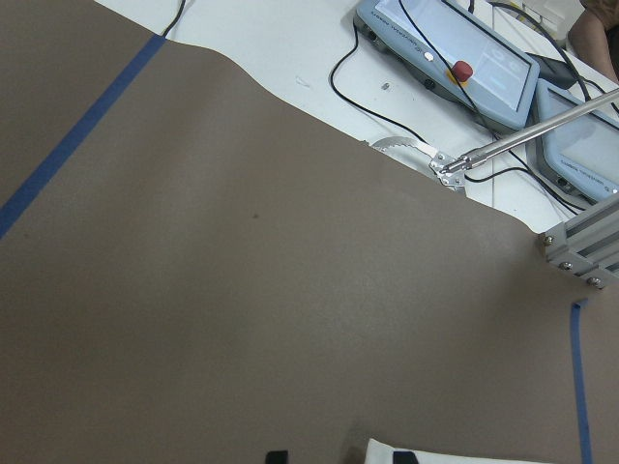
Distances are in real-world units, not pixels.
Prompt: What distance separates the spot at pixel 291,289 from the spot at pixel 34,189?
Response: 6.1in

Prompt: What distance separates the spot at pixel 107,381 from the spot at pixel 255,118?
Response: 8.3in

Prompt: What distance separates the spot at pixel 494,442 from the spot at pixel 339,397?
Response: 4.4in

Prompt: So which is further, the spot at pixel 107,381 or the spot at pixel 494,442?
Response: The spot at pixel 494,442

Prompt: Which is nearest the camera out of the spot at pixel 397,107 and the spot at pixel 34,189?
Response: The spot at pixel 34,189

